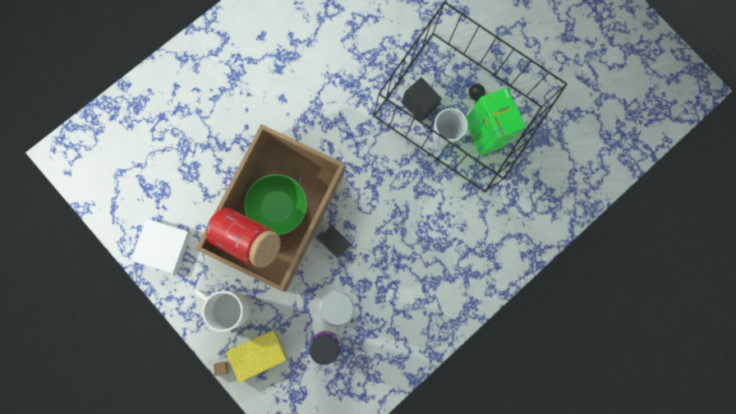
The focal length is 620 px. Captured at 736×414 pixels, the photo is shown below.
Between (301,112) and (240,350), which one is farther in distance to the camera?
(301,112)

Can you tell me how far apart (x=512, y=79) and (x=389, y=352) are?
0.713 metres

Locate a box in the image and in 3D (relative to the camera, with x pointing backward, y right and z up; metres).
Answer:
(420, 99), at (-1.397, 0.119, 0.241)

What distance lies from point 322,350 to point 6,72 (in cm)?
176.9

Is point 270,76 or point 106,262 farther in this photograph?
point 106,262

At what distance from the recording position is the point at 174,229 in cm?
137.3

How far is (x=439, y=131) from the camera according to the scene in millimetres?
1472

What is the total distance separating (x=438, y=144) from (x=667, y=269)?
1.301m

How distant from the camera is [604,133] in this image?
1.497 meters

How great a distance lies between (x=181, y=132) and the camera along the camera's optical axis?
1443 mm

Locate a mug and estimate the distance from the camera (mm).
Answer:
(223, 310), 1386 mm

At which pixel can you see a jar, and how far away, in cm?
(243,237), 123.1 cm

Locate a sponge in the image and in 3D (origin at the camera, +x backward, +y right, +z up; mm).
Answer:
(256, 356), at (-1345, -241, -323)

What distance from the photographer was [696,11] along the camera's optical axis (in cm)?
144.4

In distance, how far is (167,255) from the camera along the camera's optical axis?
136.4 centimetres

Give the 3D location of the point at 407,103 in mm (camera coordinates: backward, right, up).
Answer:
(-1452, 91, 241)

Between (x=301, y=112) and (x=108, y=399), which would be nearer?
(x=301, y=112)

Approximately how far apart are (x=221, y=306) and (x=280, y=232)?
21.2cm

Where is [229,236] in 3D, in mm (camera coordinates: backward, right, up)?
(-1245, -278, -60)

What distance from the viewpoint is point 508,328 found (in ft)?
7.308

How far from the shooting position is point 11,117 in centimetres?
224.1
